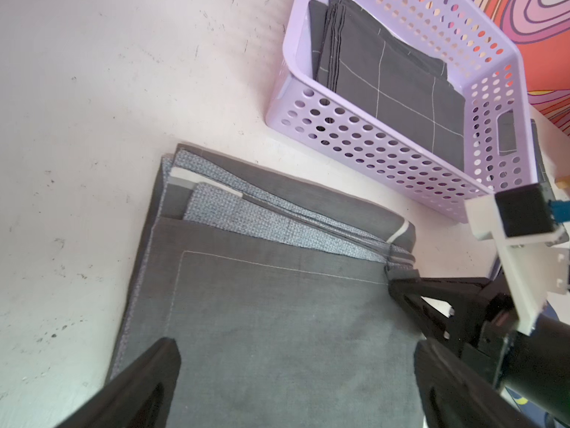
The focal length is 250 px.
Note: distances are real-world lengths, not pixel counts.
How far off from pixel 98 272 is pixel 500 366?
11.19 inches

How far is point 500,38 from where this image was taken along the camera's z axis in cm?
34.0

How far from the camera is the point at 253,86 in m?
0.251

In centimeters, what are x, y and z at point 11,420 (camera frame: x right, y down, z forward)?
(-15.2, 10.8, 14.6)

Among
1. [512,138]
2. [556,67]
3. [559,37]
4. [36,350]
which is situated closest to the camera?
[36,350]

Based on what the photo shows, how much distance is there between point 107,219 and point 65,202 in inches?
1.05

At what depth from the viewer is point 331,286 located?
22.6 cm

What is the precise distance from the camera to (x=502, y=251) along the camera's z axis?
171 mm

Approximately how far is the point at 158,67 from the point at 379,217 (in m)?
0.245

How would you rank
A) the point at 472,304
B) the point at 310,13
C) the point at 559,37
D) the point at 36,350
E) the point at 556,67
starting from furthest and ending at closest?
the point at 556,67
the point at 559,37
the point at 310,13
the point at 472,304
the point at 36,350

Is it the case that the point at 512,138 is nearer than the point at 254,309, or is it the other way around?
the point at 254,309

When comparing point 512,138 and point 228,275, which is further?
point 512,138

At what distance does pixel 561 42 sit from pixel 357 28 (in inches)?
18.69

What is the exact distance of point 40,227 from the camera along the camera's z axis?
0.550 ft

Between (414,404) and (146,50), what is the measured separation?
38.7 centimetres

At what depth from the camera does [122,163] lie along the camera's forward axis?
0.192m

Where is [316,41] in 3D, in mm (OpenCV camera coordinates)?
(38, -190, 290)

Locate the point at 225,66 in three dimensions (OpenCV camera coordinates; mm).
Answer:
(-57, -134, 243)

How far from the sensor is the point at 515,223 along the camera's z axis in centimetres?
17.1

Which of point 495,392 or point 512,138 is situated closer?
point 495,392

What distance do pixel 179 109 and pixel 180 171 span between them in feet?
0.203

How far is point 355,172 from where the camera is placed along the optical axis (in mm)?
284

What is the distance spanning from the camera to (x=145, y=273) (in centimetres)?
17.6
